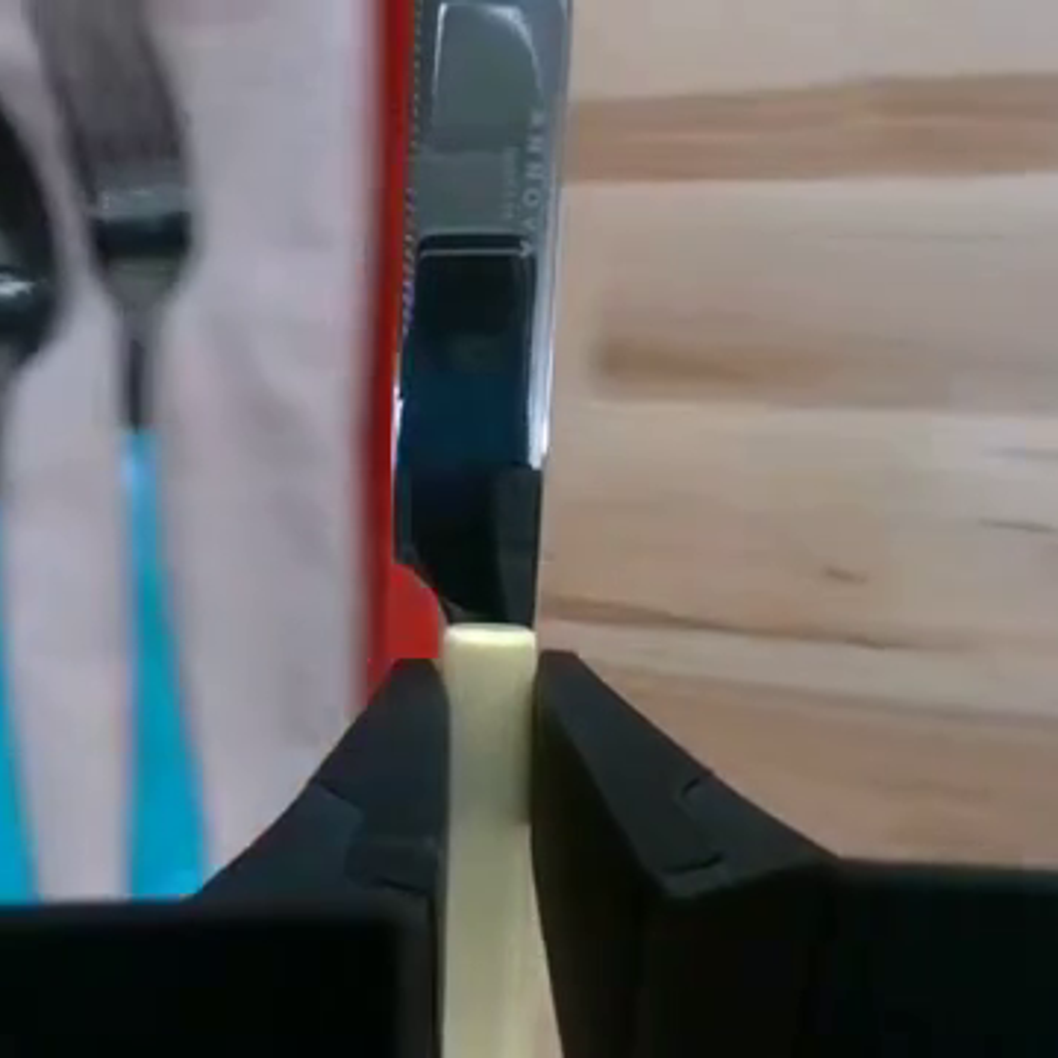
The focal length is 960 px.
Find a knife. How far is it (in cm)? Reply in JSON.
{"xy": [474, 177], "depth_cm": 10.4}
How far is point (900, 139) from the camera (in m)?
0.179
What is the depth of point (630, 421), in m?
0.196
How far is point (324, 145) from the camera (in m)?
0.193
